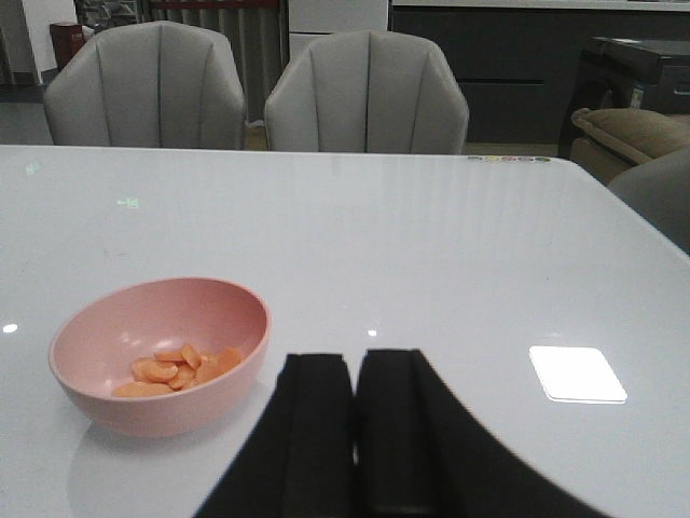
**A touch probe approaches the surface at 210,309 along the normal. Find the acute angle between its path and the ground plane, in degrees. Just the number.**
28

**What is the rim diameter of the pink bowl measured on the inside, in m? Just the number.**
0.128

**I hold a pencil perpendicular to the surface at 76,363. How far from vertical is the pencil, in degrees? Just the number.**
60

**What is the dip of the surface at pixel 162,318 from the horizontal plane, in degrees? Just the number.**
57

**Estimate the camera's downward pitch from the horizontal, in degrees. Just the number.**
28

